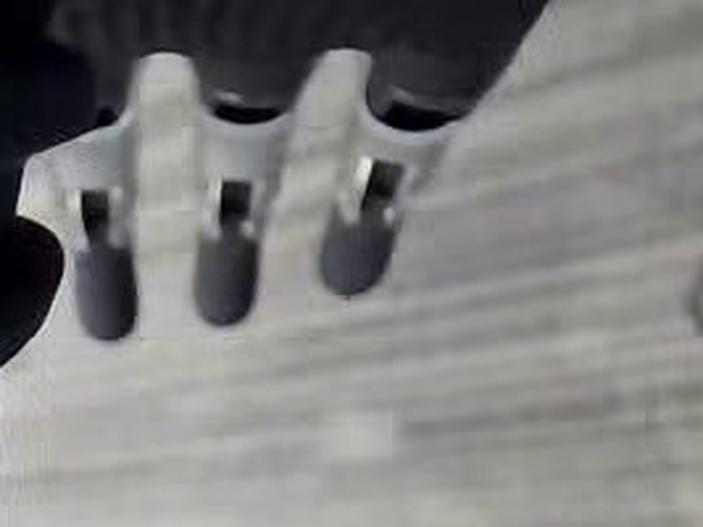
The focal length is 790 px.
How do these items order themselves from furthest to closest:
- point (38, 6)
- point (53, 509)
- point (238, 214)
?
point (53, 509) > point (238, 214) > point (38, 6)

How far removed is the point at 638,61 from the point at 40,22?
0.63m

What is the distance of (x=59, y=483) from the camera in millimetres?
640

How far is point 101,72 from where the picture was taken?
9.0cm

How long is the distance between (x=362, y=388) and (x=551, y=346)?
0.13 m

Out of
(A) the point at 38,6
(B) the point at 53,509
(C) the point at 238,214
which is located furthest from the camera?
(B) the point at 53,509

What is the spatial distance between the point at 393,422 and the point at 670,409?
0.18m

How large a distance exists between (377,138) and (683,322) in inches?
19.49

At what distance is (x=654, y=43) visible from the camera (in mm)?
640

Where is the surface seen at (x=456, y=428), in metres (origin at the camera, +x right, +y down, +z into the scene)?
(0.076, 0.118, 0.582)

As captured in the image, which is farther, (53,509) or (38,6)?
(53,509)

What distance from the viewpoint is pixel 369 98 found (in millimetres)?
134

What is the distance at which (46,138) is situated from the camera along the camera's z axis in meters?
0.06

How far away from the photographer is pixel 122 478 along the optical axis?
629 mm

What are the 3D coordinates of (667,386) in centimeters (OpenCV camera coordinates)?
(21.1, 8.6, 57.9)

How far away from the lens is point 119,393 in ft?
2.11

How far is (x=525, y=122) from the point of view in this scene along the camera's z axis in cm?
62.8

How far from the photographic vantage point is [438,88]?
0.406ft

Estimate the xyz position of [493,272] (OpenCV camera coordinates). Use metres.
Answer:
(0.100, 0.008, 0.607)

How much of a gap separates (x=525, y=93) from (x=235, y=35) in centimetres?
55.8

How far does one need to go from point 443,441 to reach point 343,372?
8.9cm

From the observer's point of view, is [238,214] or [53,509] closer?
[238,214]
